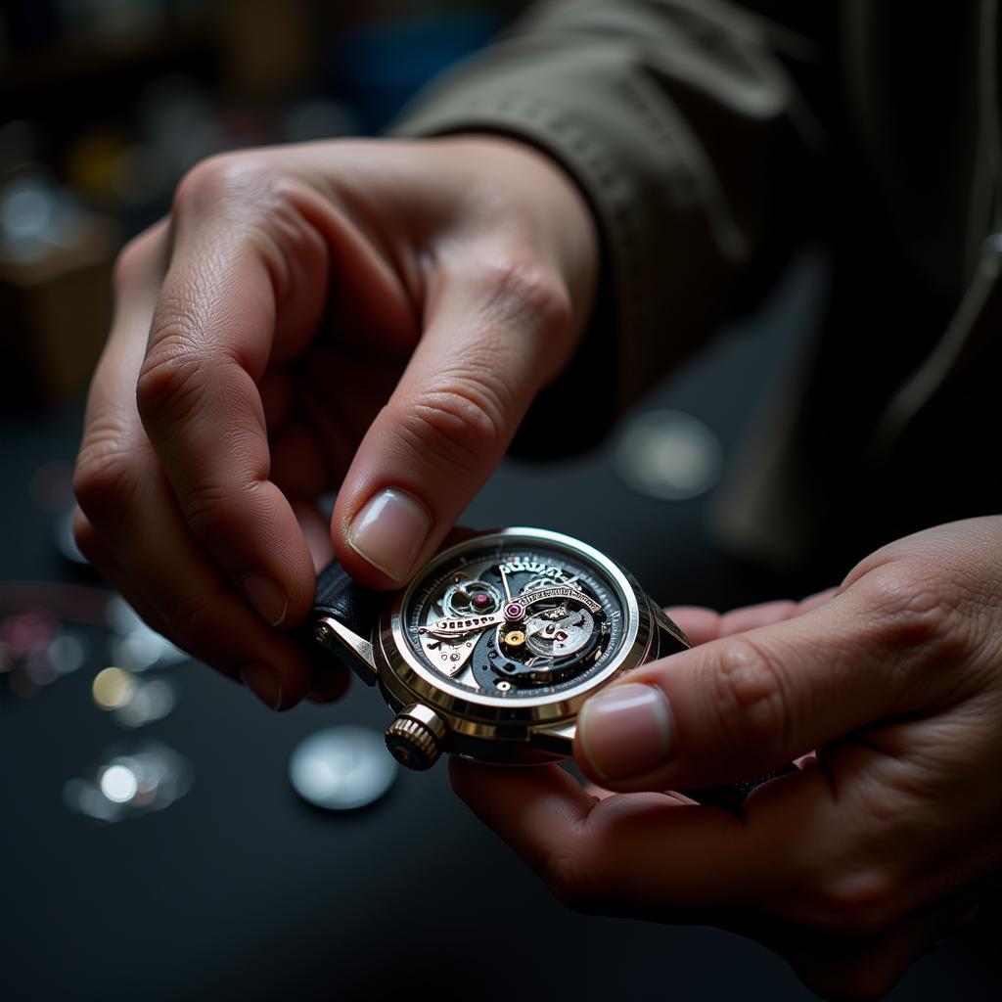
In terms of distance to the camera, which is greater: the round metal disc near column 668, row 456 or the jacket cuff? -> the round metal disc
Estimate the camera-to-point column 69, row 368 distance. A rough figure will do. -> 393 mm
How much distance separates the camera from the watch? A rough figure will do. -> 220 mm
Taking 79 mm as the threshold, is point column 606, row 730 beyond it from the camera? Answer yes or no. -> yes
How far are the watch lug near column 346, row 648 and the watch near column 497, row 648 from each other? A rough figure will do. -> 22 mm
